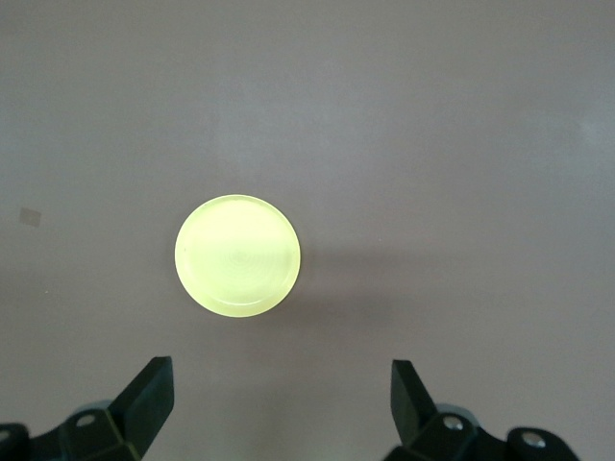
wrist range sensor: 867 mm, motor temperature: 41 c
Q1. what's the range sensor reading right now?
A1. 867 mm

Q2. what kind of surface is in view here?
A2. it's a plain, smooth greyish surface with a few faint marks.

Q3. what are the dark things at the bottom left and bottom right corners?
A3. the gripper's black fingers

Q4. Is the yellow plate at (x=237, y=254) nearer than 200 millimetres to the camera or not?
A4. no

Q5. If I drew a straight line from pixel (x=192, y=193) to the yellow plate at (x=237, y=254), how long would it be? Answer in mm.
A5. 114 millimetres

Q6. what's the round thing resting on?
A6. the plain grey surface

